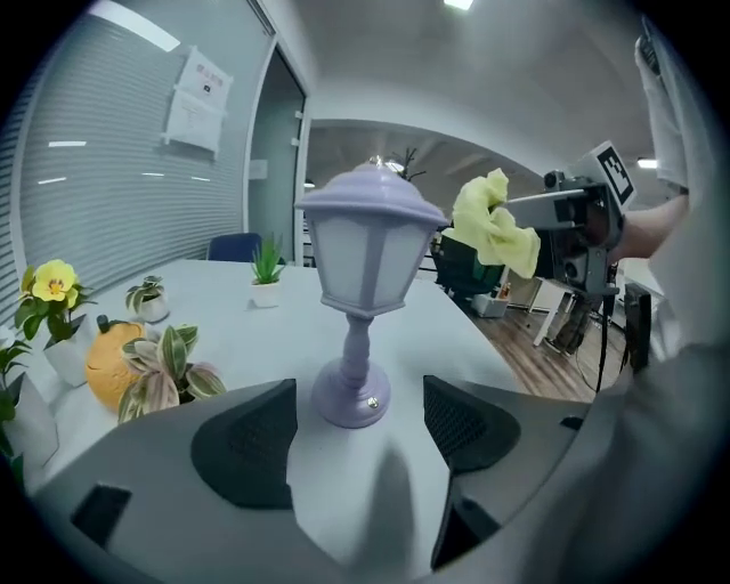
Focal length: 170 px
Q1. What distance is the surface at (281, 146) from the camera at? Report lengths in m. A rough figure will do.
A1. around 1.43 metres

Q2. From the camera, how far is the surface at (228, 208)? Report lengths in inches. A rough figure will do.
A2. around 31 inches

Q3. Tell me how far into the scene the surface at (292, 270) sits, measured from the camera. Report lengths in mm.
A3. around 481 millimetres

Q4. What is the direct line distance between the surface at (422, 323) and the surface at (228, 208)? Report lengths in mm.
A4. around 1156 millimetres

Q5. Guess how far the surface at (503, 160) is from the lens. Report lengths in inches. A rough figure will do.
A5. around 75 inches

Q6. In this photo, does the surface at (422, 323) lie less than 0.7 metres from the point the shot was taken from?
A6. yes

